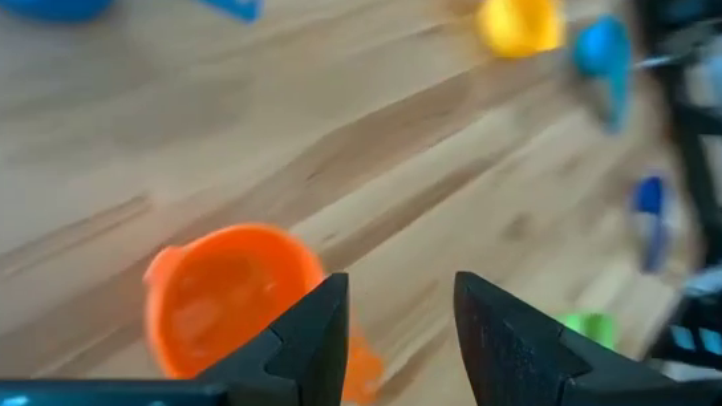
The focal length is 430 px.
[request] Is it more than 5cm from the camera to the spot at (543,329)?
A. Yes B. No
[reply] A
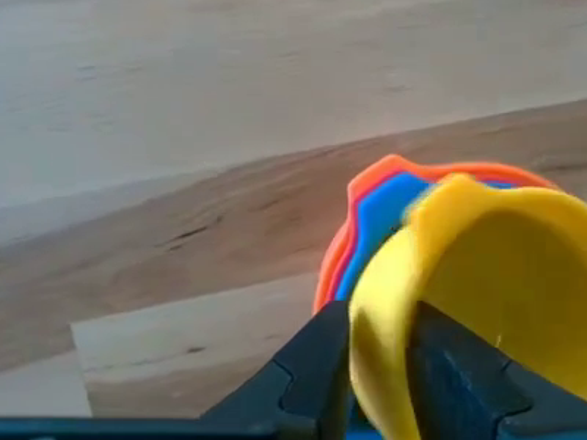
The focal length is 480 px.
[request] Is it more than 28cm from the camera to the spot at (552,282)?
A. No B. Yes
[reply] A
